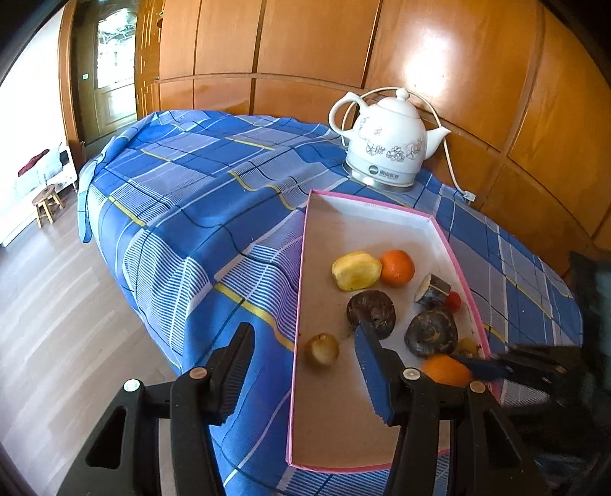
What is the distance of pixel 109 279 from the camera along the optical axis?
0.791 metres

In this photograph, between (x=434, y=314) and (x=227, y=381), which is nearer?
(x=227, y=381)

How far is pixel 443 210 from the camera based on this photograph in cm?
39.2

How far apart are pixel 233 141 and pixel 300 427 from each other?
0.561m

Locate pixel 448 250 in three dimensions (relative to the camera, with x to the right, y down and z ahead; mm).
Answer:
(186, -20, 261)

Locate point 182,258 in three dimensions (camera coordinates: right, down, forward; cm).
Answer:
(-13.0, -0.9, 22.8)

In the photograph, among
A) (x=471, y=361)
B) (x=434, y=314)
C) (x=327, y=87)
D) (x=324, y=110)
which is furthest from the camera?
(x=324, y=110)

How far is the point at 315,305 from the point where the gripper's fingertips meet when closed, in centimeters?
8.4

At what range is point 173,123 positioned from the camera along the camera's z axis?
0.552 metres

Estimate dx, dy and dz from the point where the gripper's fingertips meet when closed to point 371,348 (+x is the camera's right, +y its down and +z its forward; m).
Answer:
(0.030, 0.001, -0.036)

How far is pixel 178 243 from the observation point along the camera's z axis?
24.0 cm

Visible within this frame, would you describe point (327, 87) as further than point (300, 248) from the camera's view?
Yes

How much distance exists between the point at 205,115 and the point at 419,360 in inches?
33.34

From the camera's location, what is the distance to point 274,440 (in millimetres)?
136

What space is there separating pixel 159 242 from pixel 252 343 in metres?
0.193

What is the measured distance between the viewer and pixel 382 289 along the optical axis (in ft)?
0.774

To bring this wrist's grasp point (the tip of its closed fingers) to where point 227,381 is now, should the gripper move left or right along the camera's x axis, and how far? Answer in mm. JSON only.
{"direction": "left", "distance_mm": 28}

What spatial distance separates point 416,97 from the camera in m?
0.402

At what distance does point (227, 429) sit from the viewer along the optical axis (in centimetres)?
13.4

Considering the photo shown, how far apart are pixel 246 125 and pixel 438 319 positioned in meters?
0.679

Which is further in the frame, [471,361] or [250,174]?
[250,174]

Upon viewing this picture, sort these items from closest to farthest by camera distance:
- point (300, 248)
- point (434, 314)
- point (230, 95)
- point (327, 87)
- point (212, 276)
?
1. point (434, 314)
2. point (212, 276)
3. point (300, 248)
4. point (327, 87)
5. point (230, 95)

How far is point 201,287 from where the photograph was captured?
0.200 m

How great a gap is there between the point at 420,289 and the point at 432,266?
0.068 metres

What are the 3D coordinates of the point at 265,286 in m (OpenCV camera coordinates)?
(-0.034, 0.018, 0.210)

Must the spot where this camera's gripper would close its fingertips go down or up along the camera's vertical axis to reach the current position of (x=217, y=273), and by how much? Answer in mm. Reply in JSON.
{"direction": "up", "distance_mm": 28}

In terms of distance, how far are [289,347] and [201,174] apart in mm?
336
